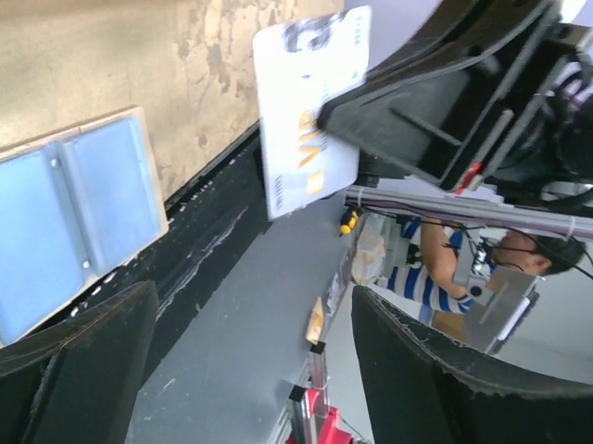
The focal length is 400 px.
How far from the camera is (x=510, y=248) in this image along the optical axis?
0.854 meters

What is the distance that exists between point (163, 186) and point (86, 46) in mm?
120

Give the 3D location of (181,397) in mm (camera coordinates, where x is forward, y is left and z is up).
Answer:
(391, 116, -177)

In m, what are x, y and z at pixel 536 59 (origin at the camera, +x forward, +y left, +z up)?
(0.205, -0.120, 0.081)

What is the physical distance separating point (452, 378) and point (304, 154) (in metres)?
0.126

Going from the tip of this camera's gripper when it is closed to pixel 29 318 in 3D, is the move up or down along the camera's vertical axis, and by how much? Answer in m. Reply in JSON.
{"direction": "down", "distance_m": 0.031}

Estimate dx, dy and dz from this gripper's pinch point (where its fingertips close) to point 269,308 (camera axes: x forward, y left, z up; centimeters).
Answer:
(42.1, 2.4, -9.8)

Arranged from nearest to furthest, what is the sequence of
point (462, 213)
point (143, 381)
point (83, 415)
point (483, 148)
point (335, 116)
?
point (83, 415) → point (335, 116) → point (483, 148) → point (143, 381) → point (462, 213)

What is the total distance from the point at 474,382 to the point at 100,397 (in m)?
0.084

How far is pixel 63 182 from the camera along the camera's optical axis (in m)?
0.230

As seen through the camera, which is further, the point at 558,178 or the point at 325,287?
the point at 325,287

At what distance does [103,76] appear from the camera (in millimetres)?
249

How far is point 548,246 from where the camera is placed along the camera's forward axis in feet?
2.606

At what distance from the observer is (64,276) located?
23.9 cm

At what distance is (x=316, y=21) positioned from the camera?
0.157 metres

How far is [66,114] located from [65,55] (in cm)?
3.3

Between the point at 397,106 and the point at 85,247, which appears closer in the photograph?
the point at 397,106

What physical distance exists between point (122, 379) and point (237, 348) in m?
0.401

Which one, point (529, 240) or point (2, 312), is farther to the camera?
point (529, 240)

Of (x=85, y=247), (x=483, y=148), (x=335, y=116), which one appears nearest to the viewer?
(x=335, y=116)

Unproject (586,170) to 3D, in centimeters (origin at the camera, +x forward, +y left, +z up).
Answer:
(23.7, -16.7, 3.0)

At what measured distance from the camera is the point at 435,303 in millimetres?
1652

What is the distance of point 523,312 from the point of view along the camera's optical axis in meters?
0.668

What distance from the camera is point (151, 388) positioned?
342 millimetres

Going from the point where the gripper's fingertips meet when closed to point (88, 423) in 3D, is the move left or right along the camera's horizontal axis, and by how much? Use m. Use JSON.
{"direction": "left", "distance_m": 0.032}

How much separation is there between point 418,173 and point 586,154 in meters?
0.105

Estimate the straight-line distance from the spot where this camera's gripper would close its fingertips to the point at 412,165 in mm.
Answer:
114
